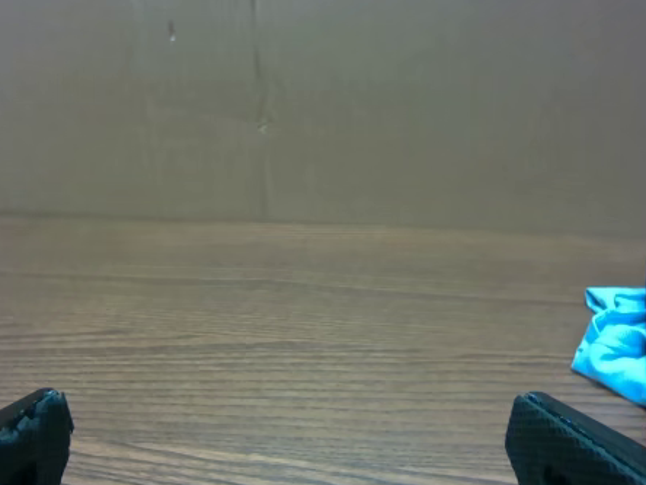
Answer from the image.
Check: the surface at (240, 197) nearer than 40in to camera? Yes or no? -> Yes
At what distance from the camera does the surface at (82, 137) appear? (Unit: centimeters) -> 60.8cm
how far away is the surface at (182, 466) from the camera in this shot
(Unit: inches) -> 11.6in
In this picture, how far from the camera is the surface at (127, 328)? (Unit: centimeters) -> 42.5cm
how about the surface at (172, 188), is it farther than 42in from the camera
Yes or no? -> No
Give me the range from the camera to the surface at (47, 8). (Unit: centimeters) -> 54.0cm
